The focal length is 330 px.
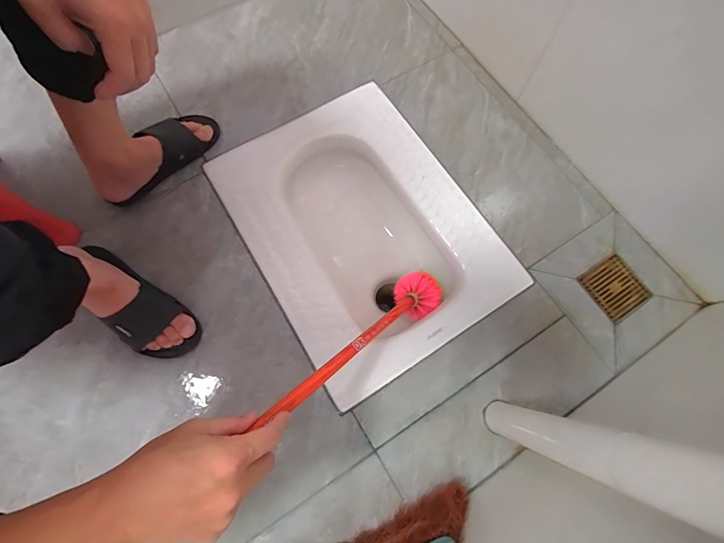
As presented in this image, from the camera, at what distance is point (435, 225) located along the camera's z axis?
2.101 feet

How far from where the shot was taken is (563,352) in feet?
1.842

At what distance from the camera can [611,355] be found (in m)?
0.562

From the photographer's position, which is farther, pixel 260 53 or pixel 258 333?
pixel 260 53

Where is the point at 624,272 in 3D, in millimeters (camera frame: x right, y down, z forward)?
(495, 3, 618)

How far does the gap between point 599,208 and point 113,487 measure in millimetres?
824

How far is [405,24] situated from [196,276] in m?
0.733

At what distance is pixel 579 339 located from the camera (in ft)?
1.872

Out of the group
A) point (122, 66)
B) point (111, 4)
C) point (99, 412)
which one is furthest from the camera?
point (99, 412)

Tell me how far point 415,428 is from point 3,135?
97.4 centimetres

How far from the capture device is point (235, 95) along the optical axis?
2.389 feet

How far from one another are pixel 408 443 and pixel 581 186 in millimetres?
599

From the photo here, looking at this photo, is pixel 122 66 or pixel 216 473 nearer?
pixel 216 473

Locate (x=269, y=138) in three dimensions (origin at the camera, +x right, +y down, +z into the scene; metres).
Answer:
(-0.189, -0.272, 0.669)

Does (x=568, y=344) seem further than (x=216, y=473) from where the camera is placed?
Yes

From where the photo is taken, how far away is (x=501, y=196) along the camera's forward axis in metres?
0.646

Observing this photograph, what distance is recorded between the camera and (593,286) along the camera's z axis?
61.1cm

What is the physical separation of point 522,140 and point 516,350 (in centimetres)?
44.3

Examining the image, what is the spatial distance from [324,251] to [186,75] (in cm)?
50.7

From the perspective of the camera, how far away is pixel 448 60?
2.471ft

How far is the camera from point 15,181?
653mm

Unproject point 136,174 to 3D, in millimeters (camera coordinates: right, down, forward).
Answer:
(-388, -167, 564)

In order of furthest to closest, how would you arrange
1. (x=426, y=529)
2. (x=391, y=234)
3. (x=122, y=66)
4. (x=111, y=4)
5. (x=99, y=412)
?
(x=391, y=234) > (x=99, y=412) > (x=426, y=529) > (x=122, y=66) > (x=111, y=4)
